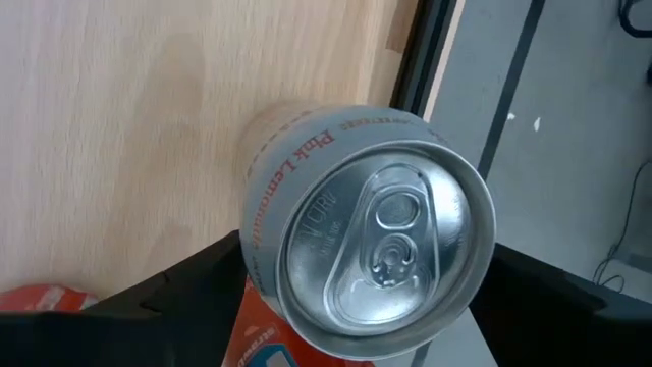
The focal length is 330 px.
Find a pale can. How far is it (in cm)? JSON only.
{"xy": [357, 234], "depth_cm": 7.6}
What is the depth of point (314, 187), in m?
0.07
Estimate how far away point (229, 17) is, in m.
0.16
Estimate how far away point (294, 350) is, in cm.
13.2
